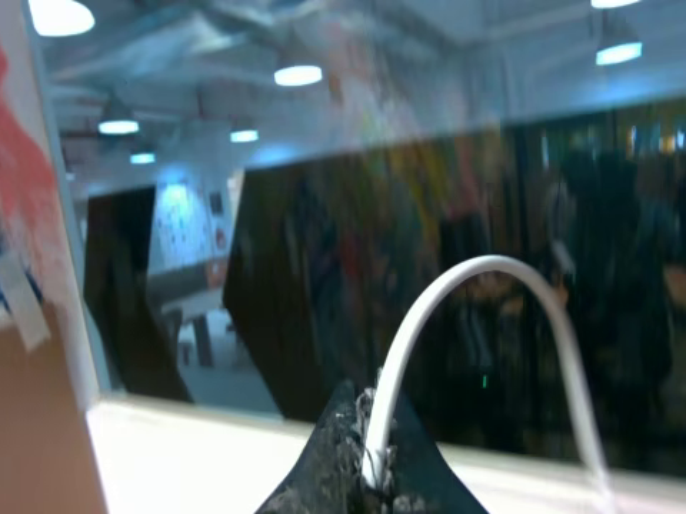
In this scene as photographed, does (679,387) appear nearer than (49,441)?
Yes

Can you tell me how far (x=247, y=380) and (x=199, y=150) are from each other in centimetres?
42.6

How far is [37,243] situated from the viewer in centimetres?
103.8

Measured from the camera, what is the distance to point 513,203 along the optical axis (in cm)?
57.2

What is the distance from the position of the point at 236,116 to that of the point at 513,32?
44.6cm

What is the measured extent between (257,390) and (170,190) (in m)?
0.408

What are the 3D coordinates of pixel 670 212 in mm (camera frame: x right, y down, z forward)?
(358, -49, 490)

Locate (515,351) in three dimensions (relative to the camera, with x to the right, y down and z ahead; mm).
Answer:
(229, 126, 608)

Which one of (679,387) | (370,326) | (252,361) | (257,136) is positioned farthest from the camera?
(252,361)

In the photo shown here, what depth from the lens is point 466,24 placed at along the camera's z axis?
1.871 ft

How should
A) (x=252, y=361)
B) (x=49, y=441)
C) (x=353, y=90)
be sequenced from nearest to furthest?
(x=353, y=90), (x=252, y=361), (x=49, y=441)

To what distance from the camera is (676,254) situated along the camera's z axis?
493mm

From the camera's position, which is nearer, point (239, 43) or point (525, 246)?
point (525, 246)

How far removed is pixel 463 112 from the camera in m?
0.586

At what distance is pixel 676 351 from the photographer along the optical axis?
511mm

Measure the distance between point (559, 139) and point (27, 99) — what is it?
3.590 ft

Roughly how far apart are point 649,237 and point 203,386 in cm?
80.2

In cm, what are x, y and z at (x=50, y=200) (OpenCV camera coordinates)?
(-65.5, -12.7, 105.5)

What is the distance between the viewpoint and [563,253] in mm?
553

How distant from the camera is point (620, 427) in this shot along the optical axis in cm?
55.5

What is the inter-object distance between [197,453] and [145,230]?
445 mm

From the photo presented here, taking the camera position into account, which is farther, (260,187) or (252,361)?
(252,361)

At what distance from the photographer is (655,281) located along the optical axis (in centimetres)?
50.8
